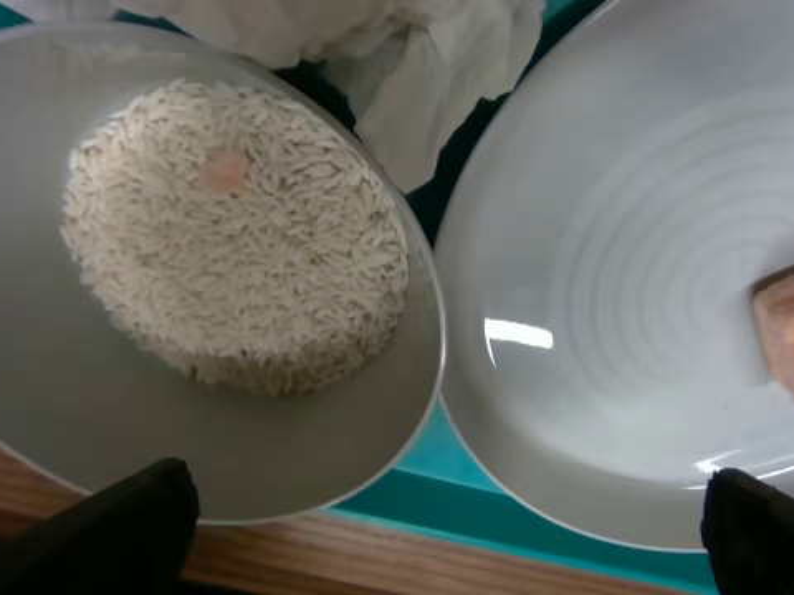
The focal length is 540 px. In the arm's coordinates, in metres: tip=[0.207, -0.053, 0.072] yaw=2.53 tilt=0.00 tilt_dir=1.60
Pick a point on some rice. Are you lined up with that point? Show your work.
Rice: pixel (230, 228)
Where the gripper would land: (447, 381)
Error right in the picture ≈ -0.058 m
Error up in the picture ≈ 0.025 m
Picture right, in the arm's axes = (cos(yaw), sin(yaw)) = (cos(2.53), sin(2.53)) = (-0.819, 0.574)
Picture up, in the arm's axes = (-sin(yaw), cos(yaw)) = (-0.574, -0.819)
Move = error right × picture right + error up × picture up = -0.058 × (-0.819, 0.574) + 0.025 × (-0.574, -0.819) = (0.033, -0.054) m
New position = tip + move = (0.207, -0.053) + (0.033, -0.054) = (0.240, -0.107) m
Distance to move = √(0.033² + (-0.054)²) = 0.063 m
Lined up (within 0.02 m)? 0.063 ≥ 0.02, so no
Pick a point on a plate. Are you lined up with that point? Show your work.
Plate: pixel (727, 133)
Where the gripper would land: (447, 381)
Error right in the picture ≈ 0.070 m
Error up in the picture ≈ 0.050 m
Picture right, in the arm's axes = (cos(yaw), sin(yaw)) = (cos(2.53), sin(2.53)) = (-0.819, 0.574)
Picture up, in the arm's axes = (-sin(yaw), cos(yaw)) = (-0.574, -0.819)
Move = error right × picture right + error up × picture up = 0.070 × (-0.819, 0.574) + 0.050 × (-0.574, -0.819) = (-0.086, -0.001) m
New position = tip + move = (0.207, -0.053) + (-0.086, -0.001) = (0.121, -0.054) m
Distance to move = √((-0.086)² + (-0.001)²) = 0.086 m
Lined up (within 0.02 m)? 0.086 ≥ 0.02, so no
